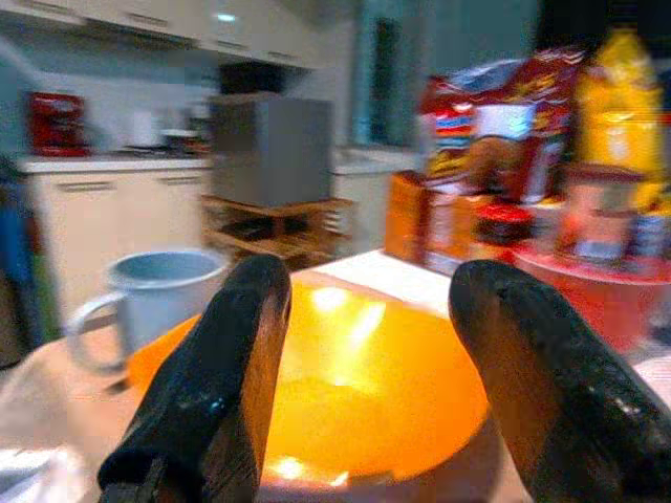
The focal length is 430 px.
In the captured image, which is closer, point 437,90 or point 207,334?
point 207,334

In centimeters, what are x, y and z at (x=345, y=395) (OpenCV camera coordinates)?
(0.6, 9.8, 28.0)

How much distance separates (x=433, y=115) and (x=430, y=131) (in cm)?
1.9

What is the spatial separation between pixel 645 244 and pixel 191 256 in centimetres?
37.7

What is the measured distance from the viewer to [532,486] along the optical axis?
69mm

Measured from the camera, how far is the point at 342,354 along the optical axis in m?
0.30

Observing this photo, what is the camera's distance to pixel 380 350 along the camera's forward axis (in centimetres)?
29.1

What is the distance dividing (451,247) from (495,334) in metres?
0.44

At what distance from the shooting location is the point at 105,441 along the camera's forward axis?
23.6 cm

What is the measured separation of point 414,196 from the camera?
549 millimetres

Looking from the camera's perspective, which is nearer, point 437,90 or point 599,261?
point 599,261

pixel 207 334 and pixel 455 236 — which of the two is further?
pixel 455 236

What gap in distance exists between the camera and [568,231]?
0.38m

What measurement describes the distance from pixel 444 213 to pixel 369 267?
0.411ft

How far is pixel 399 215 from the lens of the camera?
1.894 ft

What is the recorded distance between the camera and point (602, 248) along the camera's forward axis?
35.5 cm

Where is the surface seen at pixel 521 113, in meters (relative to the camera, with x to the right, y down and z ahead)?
(0.192, -0.138, 0.438)

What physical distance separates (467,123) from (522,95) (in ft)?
0.21

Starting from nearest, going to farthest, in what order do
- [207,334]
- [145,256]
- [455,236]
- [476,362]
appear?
[207,334] → [476,362] → [145,256] → [455,236]

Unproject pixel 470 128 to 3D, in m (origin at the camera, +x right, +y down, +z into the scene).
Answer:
(0.152, -0.134, 0.480)

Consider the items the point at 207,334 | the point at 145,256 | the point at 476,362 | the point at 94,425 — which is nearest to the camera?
the point at 207,334

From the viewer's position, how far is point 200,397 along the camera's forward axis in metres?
0.06

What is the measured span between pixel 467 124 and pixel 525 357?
459mm
